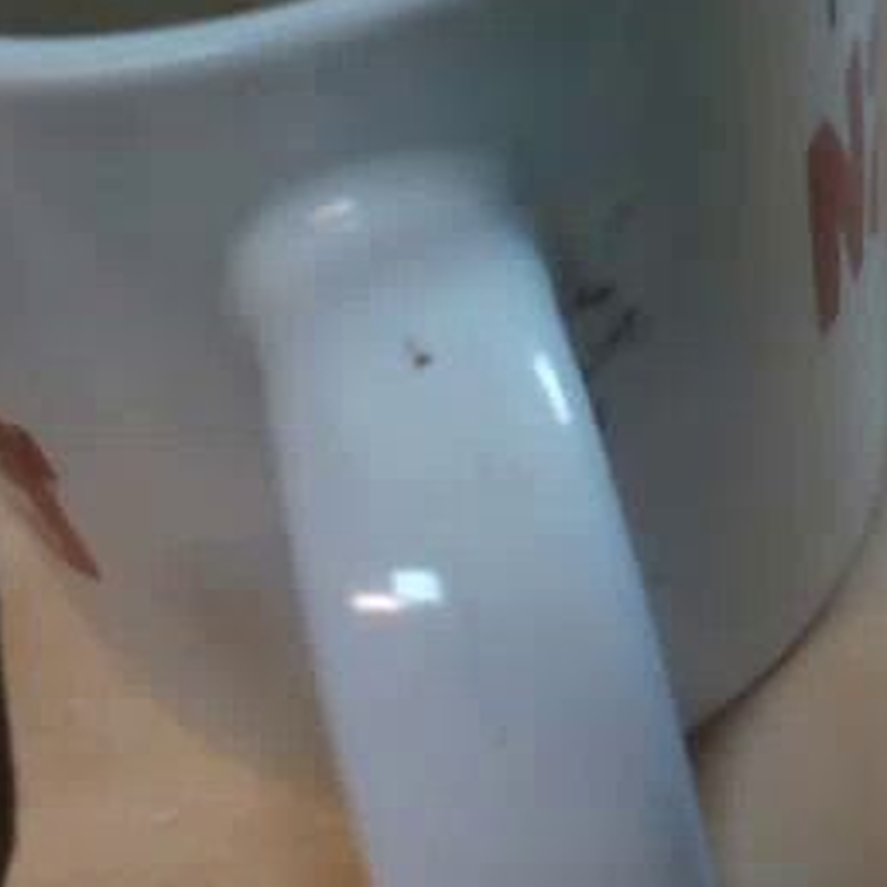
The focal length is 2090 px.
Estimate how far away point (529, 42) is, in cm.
11.6
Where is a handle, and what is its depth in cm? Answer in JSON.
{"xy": [470, 583], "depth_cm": 10.2}
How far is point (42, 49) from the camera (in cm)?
11.3
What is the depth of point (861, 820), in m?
0.17
